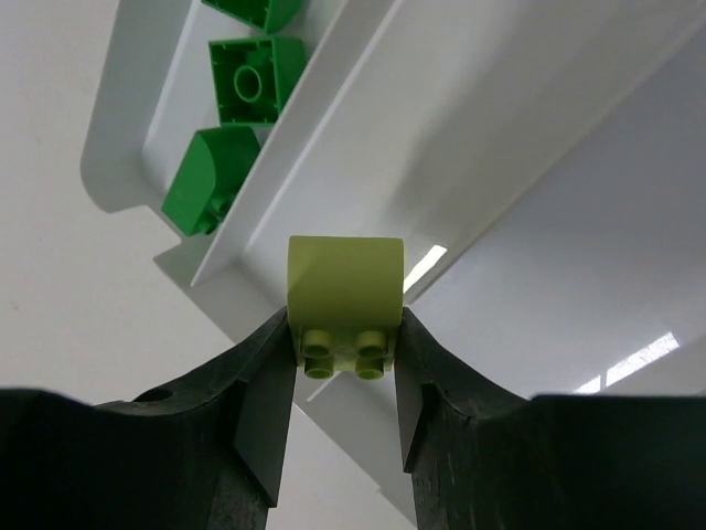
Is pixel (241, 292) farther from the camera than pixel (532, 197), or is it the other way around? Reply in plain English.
It would be pixel (241, 292).

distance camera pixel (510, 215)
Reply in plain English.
It's roughly 16.6 cm from the lens.

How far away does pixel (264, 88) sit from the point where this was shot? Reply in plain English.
The depth is 16.7 cm.

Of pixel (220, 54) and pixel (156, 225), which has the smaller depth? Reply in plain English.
Pixel (220, 54), it seems.

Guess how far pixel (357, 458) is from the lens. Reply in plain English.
Roughly 20.2 cm.

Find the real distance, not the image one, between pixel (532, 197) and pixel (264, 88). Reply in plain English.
That's roughly 11.0 cm.

